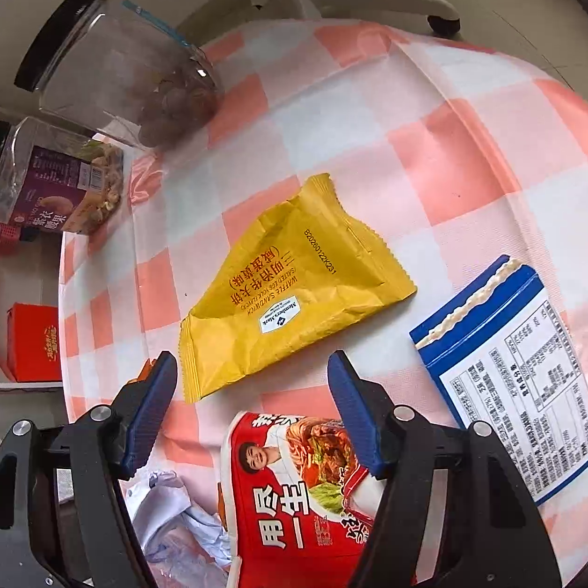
What's the actual width across the yellow wrapper? [cm] Roughly is fine.
7

Depth of the yellow wrapper from the viewer? [cm] Roughly is fine.
14

